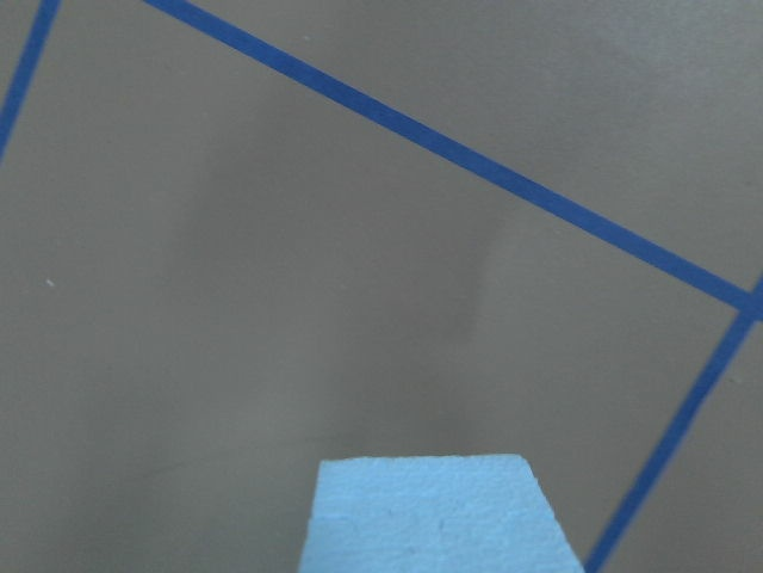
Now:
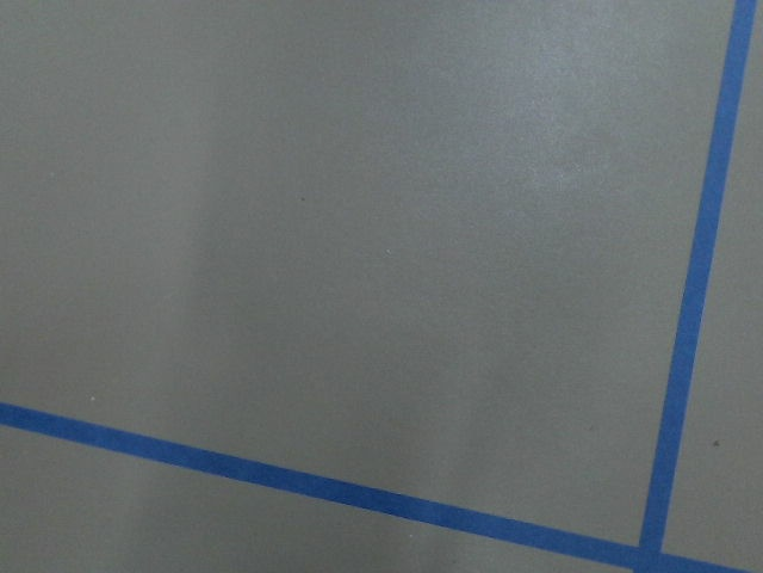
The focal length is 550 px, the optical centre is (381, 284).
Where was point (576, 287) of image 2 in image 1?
out of view
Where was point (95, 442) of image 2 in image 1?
[368, 105]
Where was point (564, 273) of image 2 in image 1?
out of view
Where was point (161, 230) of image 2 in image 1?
out of view
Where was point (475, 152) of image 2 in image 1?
out of view
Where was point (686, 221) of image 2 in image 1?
out of view
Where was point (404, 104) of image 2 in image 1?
out of view
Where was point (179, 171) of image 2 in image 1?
out of view
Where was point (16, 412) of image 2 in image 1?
[298, 63]
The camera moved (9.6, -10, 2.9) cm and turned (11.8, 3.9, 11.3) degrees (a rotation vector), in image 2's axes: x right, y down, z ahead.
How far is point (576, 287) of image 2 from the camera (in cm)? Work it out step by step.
Same point in image 1: out of view, so can't triangulate
Estimated depth ≈ 25.6 cm
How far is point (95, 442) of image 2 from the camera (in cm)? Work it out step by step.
Same point in image 1: (368, 105)
Lens distortion: small
Corrected for the turn = (368, 105) rotated by (-11.8, -3.9, -11.3) degrees = (309, 232)
Parallax in x = 309 - 95 = 214 px
Pixels from centre = 309 - 381 = -72 px
Depth = (focal length × move right - pixels from centre × move ahead) / parallax = (550 × 9.6 - (-72) × 2.9) / 214 = (5280 - (-208.8)) / 214 = 5488.8 / 214 = 25.6 cm
